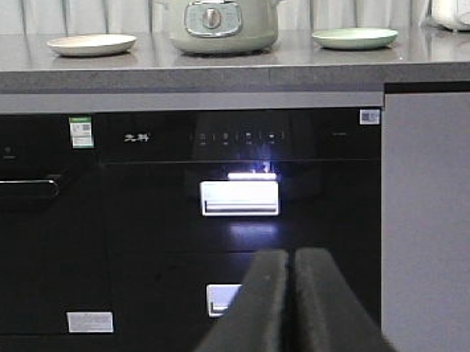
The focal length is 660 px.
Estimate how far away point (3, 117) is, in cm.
135.2
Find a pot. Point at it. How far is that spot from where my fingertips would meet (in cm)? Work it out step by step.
Where the fingertips would meet: pixel (293, 299), depth ≈ 12.0 cm
Pot: pixel (208, 21), depth ≈ 143.4 cm
Ahead = object depth - fingertip depth = 143.4 - 12.0 = 131.4 cm
Right of the fingertips ≈ -18.5 cm
Down from the fingertips ≈ -27.7 cm
Straight-line distance = √(ahead² + right² + down²) = √(131.4² + (-18.5)² + (-27.7)²) = 135.6 cm
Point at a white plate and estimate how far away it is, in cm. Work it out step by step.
Position in the image: (99, 48)
Edge pixels: (48, 45), (131, 45)
Apparent size = 131 - 48 = 83 px
Actual size ≈ 18.4 cm
Distance from the camera = focal length · actual size / apparent size = 660 · 18.4 / 83 = 146.3 cm
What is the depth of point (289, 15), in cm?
189.9
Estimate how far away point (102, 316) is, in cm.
147.3
